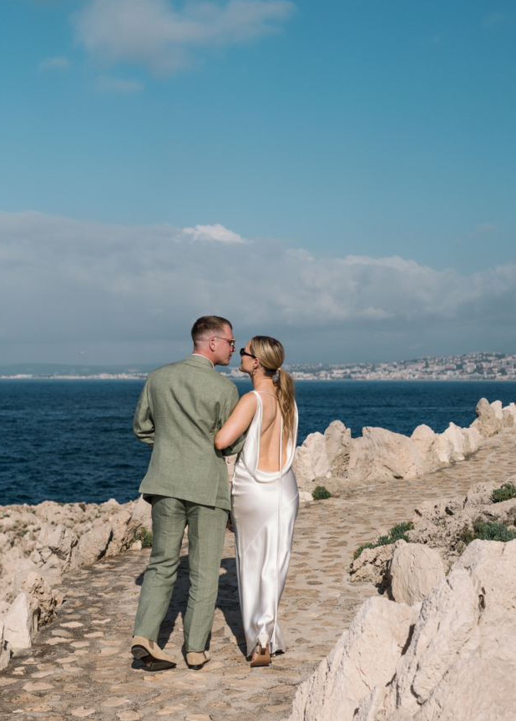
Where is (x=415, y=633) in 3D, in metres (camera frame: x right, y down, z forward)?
(0.77, 1.35, 3.65)

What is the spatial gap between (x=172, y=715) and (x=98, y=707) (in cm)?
58

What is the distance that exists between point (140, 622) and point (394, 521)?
7176 mm

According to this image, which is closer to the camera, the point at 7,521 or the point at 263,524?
the point at 263,524

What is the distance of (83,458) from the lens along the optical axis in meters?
49.4

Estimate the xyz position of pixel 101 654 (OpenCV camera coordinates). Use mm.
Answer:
(-1404, 2658, 6780)

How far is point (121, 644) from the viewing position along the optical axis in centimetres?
709

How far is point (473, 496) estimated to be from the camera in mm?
10735

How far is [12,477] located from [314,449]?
2827 centimetres

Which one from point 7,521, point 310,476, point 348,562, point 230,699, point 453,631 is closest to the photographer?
point 453,631

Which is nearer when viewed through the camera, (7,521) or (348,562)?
(348,562)

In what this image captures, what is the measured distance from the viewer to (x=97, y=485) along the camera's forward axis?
37.7 m

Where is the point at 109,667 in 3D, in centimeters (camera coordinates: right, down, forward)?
(-126, 264, 645)

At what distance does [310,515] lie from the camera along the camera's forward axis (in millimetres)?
13685

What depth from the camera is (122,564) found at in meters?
10.5

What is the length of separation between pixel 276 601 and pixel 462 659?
328cm

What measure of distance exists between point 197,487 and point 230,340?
1246 mm

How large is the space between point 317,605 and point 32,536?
583 centimetres

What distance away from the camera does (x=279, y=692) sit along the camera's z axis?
228 inches

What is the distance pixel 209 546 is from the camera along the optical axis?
20.5ft

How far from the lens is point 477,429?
22.3 metres

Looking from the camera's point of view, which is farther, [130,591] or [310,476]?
[310,476]

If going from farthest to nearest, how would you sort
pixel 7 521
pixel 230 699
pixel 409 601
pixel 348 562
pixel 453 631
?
1. pixel 7 521
2. pixel 348 562
3. pixel 409 601
4. pixel 230 699
5. pixel 453 631
